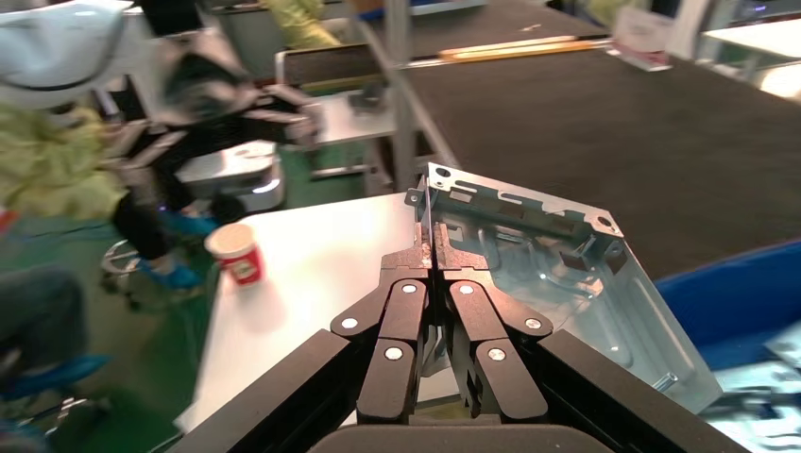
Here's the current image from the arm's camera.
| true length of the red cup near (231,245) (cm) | 11.1 |
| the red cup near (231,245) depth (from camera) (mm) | 681 |
